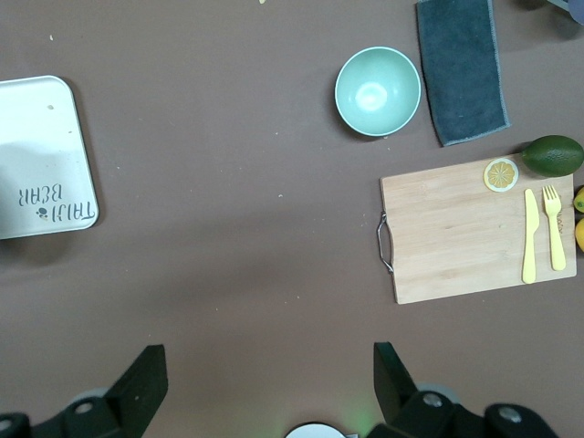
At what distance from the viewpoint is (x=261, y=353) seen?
0.687m

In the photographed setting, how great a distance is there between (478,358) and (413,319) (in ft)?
0.505

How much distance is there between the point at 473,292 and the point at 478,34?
0.449 meters

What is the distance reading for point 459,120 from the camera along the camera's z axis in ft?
1.968

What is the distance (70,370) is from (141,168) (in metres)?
0.438

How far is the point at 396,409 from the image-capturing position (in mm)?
115

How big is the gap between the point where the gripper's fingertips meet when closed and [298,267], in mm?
492

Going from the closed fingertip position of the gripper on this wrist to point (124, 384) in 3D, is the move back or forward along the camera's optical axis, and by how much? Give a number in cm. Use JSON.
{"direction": "back", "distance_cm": 4.8}

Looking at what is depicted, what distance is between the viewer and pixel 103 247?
653mm

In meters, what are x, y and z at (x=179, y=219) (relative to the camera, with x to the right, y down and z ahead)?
(-0.208, -0.002, 0.641)

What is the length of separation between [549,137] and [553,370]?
0.453m

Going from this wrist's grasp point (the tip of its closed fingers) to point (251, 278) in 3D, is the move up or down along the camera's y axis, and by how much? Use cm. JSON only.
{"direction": "down", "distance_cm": 4.9}

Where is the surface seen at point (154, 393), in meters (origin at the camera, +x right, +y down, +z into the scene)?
(-0.054, 0.067, 0.136)

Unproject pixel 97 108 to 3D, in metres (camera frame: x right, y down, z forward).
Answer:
(-0.342, -0.195, 0.608)

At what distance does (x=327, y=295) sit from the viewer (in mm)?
663

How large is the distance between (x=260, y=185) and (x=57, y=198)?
369mm

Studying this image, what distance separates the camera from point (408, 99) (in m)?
0.566

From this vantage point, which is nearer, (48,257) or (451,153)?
(451,153)

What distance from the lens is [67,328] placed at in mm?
683

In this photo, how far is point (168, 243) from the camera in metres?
0.649

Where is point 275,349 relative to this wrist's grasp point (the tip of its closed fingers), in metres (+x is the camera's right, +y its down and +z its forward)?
(-0.026, 0.192, 0.522)

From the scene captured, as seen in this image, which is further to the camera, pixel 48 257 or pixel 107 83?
pixel 48 257

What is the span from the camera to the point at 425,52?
1.900ft

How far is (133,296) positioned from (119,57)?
426 millimetres

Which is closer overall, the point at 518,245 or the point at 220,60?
the point at 220,60
